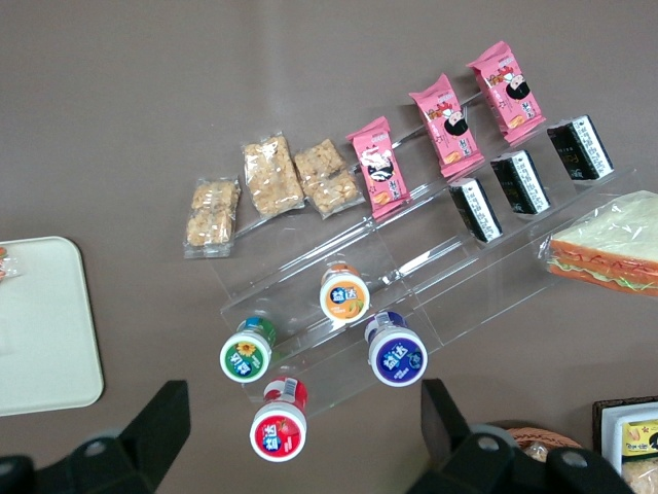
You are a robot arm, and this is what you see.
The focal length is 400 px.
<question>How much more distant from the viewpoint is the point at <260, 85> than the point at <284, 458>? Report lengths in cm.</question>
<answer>18.5 centimetres.</answer>
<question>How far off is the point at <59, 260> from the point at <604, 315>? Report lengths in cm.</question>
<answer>84.5 centimetres.</answer>
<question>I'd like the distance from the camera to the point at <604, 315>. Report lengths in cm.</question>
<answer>61.8 centimetres.</answer>
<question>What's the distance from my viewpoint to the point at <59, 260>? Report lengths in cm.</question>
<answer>59.3 centimetres.</answer>
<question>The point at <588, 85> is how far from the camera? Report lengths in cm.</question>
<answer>57.9 centimetres.</answer>
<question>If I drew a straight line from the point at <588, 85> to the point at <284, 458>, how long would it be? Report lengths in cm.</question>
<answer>64.5 centimetres.</answer>
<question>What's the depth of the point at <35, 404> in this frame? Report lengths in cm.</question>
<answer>61.5 centimetres.</answer>
